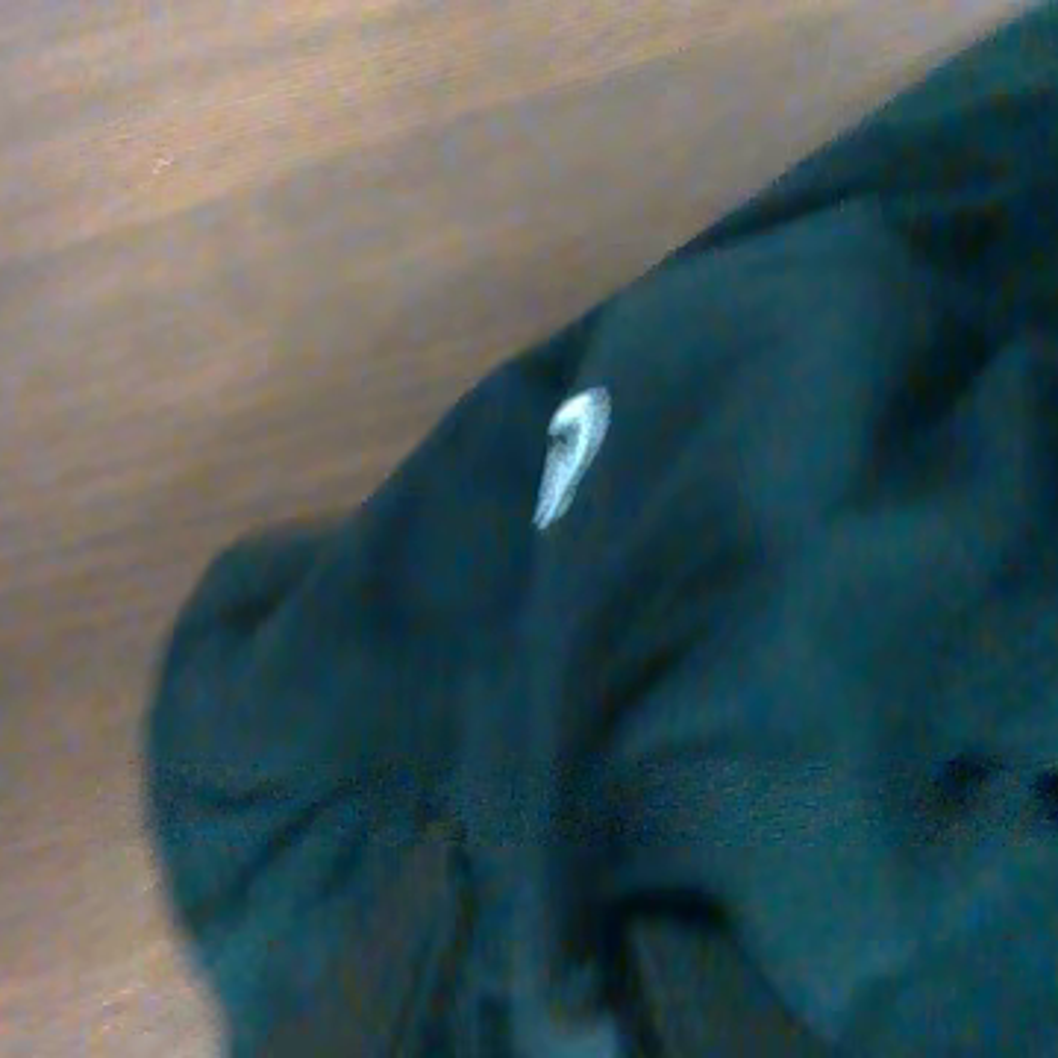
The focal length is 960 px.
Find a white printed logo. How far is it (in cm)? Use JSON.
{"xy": [580, 427], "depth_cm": 20.6}
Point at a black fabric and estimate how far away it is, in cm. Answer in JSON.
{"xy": [965, 686], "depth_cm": 18.7}
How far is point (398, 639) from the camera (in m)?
0.200
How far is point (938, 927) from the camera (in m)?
0.179
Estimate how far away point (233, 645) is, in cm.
21.0
